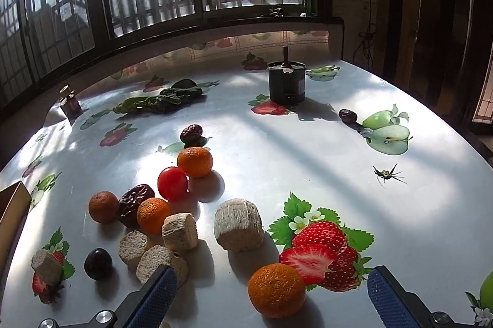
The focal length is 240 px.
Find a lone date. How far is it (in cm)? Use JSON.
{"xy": [347, 115], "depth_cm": 28.5}
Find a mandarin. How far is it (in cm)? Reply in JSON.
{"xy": [276, 290], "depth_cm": 12.0}
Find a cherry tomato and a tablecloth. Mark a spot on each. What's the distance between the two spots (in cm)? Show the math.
Cherry tomato: pixel (172, 183), depth ≈ 19.3 cm
Tablecloth: pixel (352, 183), depth ≈ 21.1 cm
Offset in the image plane ≈ 16.2 cm
Depth offset = 21.1 - 19.3 = 1.8 cm
Straight-line distance = √(offset in the image plane² + depth offset²) = √(16.2² + 1.8²) = 16.3 cm
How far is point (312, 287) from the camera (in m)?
0.14
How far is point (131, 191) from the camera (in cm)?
18.7
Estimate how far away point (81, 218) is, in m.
0.20
